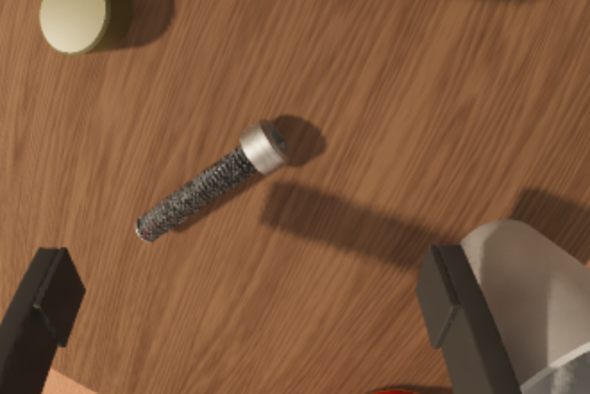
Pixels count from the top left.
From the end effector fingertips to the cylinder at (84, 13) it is 10.4 cm.
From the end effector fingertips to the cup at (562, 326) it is 8.7 cm.
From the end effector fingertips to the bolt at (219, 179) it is 4.7 cm.
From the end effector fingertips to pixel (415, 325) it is 10.6 cm.
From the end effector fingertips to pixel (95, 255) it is 10.8 cm.
